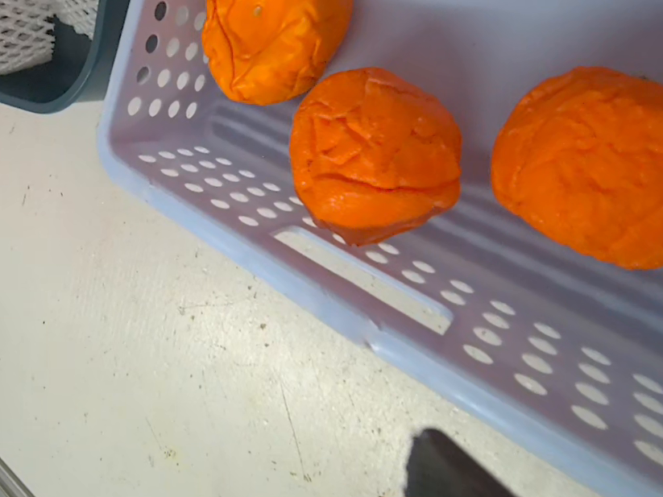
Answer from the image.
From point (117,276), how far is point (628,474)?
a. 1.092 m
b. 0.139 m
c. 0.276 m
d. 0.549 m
c
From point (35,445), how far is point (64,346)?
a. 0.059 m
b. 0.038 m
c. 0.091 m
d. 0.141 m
c
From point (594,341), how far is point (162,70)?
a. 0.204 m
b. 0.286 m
a
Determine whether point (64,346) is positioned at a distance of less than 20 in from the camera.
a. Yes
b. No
a
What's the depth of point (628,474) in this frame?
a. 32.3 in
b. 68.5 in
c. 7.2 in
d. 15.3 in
c
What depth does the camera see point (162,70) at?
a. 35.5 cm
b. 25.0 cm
b
